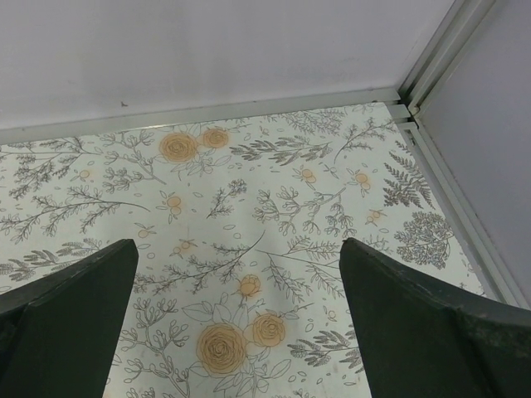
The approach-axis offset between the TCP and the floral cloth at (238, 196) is 14.9 cm.
